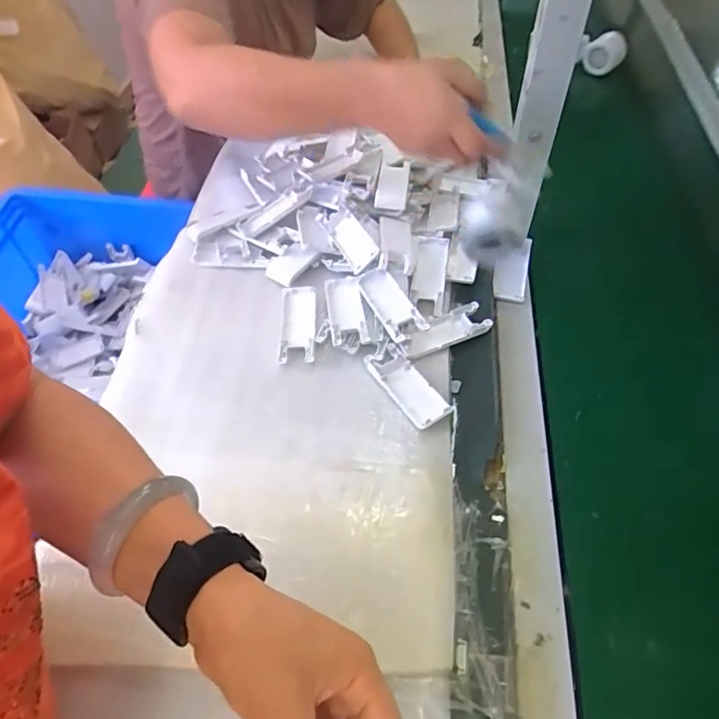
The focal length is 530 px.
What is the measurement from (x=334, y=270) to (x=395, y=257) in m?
0.077

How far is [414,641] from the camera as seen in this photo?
402 mm

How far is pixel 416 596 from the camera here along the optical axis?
42.2 cm

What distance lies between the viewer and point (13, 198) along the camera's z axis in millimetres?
816

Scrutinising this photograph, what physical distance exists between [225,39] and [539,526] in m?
0.566

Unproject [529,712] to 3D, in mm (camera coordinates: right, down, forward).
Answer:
(122, 253, 382)

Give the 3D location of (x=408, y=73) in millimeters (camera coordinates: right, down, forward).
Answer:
(44, -258, 480)

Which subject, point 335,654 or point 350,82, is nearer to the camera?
point 335,654

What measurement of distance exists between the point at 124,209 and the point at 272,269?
0.386 meters

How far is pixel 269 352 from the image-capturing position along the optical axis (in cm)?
58.6

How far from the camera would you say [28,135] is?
1481 mm

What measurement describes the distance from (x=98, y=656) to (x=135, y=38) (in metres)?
0.736

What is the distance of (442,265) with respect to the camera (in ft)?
2.053

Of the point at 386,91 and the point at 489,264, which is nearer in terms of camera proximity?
the point at 386,91

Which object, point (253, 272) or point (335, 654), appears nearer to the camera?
point (335, 654)

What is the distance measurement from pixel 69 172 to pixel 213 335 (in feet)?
4.321

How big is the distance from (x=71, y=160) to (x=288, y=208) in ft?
4.208

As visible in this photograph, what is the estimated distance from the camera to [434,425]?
51.6 centimetres

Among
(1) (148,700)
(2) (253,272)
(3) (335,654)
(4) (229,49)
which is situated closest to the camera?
(3) (335,654)

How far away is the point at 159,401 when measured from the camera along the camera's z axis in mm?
553

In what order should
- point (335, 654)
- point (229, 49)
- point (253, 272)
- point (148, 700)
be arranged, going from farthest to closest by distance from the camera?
point (253, 272)
point (229, 49)
point (148, 700)
point (335, 654)

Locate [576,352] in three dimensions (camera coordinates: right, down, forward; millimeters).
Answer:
(278, -9, 683)

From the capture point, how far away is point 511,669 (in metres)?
0.398
